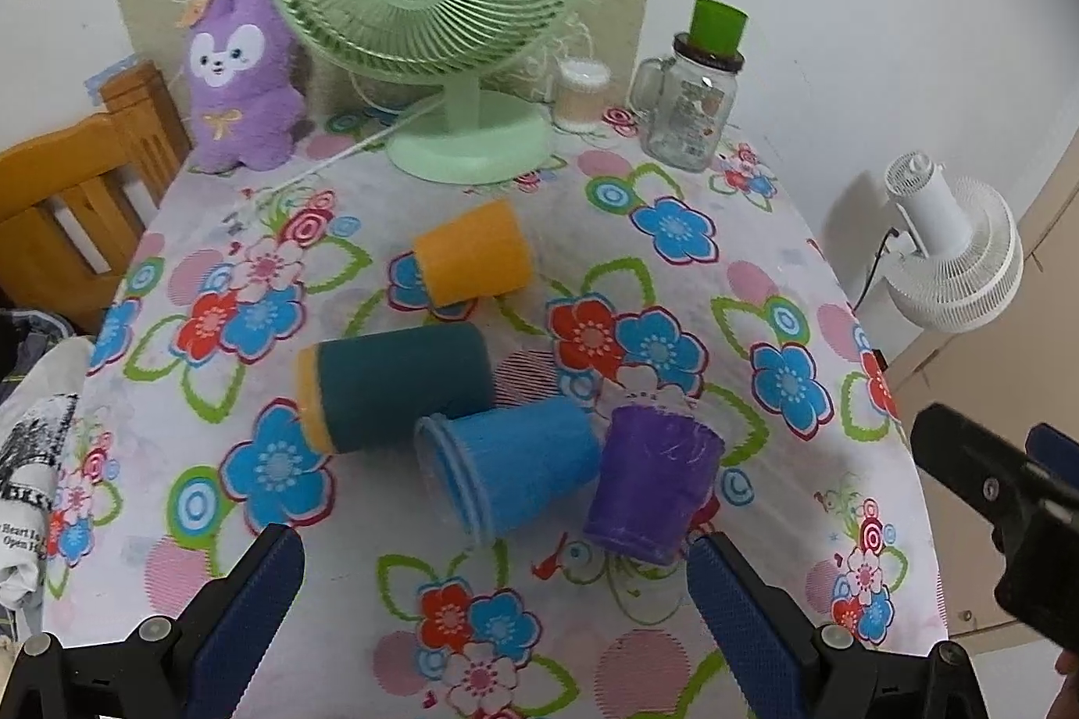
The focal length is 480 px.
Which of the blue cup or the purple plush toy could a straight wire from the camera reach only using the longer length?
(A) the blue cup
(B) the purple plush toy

(B) the purple plush toy

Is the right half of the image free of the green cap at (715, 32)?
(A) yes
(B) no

(B) no

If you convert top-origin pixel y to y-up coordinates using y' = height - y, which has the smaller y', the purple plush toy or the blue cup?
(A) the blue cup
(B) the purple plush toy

(A) the blue cup

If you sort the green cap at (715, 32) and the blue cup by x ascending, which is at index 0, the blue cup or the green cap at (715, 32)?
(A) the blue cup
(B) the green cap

(A) the blue cup

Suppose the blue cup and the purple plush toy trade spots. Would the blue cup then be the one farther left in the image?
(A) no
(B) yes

(B) yes

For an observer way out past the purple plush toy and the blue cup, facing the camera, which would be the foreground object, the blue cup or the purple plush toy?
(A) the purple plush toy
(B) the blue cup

(A) the purple plush toy

